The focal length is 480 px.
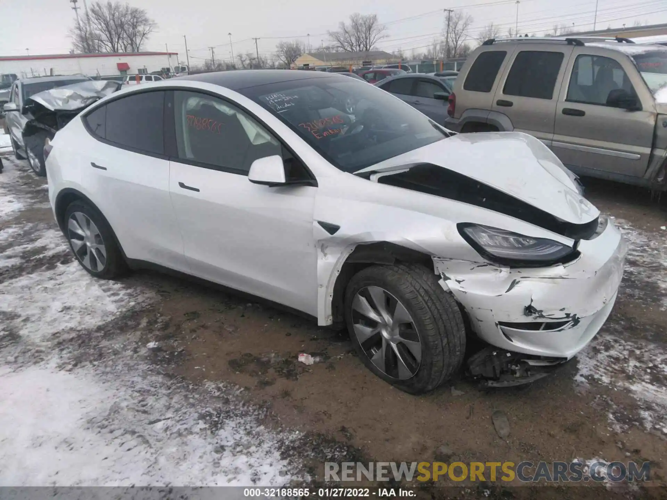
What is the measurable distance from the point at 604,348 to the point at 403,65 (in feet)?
108

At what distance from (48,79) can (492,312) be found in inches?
415

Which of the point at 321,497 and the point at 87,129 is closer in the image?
the point at 321,497

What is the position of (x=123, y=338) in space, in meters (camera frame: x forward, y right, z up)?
(3.44, -1.49, -0.63)

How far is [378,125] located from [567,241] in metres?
1.56

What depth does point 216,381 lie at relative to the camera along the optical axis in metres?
2.93

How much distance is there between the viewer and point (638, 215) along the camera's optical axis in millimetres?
5371

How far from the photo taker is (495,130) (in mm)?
6414

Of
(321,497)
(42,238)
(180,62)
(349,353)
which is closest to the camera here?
(321,497)

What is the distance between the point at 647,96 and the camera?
520 centimetres

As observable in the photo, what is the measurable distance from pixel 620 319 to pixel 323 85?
8.72 ft

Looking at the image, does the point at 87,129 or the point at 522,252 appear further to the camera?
the point at 87,129

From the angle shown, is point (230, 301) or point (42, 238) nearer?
point (230, 301)

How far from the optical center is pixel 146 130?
3543 millimetres

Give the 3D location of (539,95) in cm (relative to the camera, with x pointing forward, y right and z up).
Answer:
(596, 253, 190)

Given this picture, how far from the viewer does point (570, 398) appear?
2641 millimetres

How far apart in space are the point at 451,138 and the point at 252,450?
236cm

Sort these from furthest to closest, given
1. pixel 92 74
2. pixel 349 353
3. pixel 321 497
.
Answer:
pixel 92 74 > pixel 349 353 > pixel 321 497

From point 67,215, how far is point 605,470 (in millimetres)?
4290

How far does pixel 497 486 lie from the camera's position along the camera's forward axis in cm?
215

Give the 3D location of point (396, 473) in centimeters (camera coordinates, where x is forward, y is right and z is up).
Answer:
(224, 29, -104)

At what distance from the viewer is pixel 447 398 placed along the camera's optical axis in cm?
269

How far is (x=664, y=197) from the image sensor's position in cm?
592
